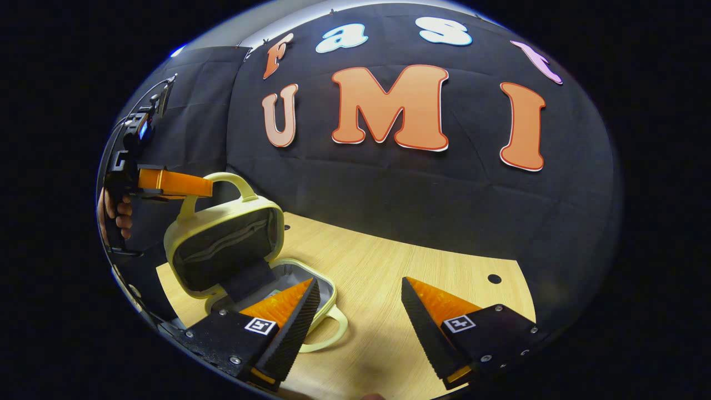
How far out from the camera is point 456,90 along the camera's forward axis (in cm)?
33.4

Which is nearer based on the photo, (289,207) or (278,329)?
(278,329)

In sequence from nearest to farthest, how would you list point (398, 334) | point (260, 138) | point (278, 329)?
point (278, 329)
point (398, 334)
point (260, 138)

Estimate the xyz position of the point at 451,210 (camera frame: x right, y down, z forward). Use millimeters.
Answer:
(288, 16, 497)

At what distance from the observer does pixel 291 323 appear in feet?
0.248

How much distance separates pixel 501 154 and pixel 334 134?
529 millimetres

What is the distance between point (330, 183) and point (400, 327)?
22.13 inches

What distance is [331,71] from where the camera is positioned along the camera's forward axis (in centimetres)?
45.3

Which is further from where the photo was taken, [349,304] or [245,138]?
[245,138]

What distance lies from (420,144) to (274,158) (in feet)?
2.042

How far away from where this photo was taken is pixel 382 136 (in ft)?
1.607

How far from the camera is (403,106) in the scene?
16.59 inches

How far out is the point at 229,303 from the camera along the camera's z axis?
0.264 m

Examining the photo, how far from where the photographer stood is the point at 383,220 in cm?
61.9

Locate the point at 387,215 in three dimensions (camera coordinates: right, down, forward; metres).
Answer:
(0.102, 0.040, 0.605)

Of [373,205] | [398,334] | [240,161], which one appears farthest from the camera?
[240,161]

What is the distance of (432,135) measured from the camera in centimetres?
42.7

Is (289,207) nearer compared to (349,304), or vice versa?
(349,304)

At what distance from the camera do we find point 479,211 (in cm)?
45.6

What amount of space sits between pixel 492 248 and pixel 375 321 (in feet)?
1.562

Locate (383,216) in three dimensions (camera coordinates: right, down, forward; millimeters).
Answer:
(90, 44, 613)

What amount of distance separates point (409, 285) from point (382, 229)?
51.1 centimetres

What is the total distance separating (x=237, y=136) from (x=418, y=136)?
0.931m
